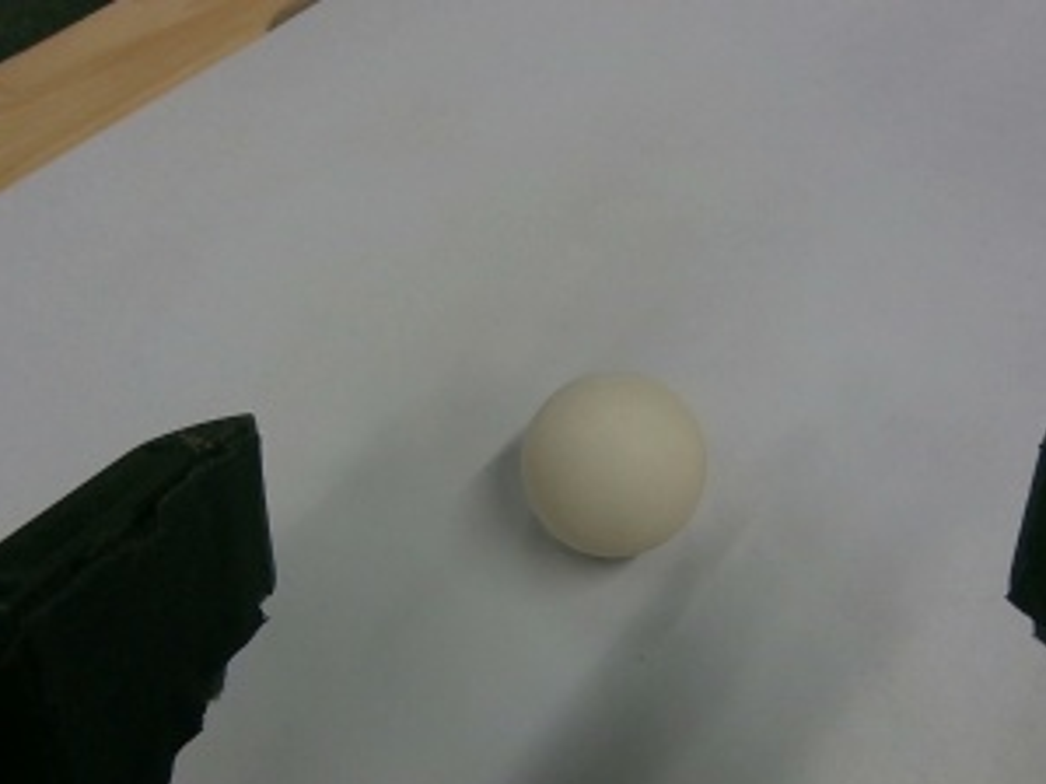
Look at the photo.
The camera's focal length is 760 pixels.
Ignore everything else; how wide is the ball? Tell me briefly.
=> 40 millimeters, roughly.
